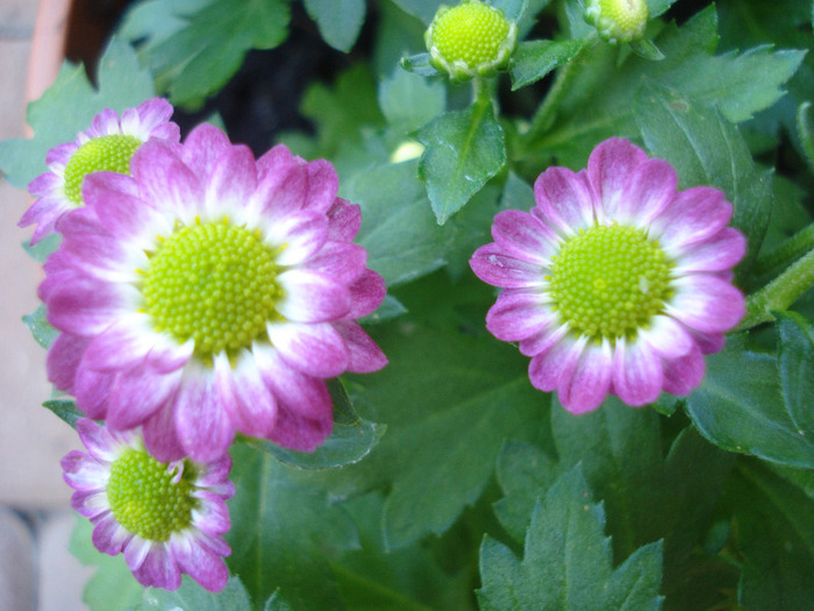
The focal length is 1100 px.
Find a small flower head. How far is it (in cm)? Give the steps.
Pixel: (212, 298)
Edge pixels: (54, 324), (375, 272)
Span in pixels = √((375 − 54)² + (324 − 272)²) = 325 px
True span ≈ 3.3 cm
Depth = focal length × true span ÷ span in pixels = 1100 × 3.3 ÷ 325 = 11.2 cm
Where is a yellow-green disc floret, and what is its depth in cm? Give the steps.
Pixel: (212, 286)
Edge pixels: (142, 284), (279, 289)
Span in pixels = √((279 − 142)² + (289 − 284)²) = 137 px
True span ≈ 1.4 cm
Depth = focal length × true span ÷ span in pixels = 1100 × 1.4 ÷ 137 = 11.2 cm
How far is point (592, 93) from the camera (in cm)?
15.9
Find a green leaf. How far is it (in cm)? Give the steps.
Pixel: (437, 425)
Edge pixels: (386, 546), (484, 339)
Span in pixels = √((484 − 386)² + (546 − 339)²) = 229 px
True span ≈ 3.3 cm
Depth = focal length × true span ÷ span in pixels = 1100 × 3.3 ÷ 229 = 15.9 cm
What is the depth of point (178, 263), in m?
0.113
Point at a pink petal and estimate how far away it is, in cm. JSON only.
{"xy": [311, 348], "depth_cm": 10.8}
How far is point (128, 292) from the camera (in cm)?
11.2
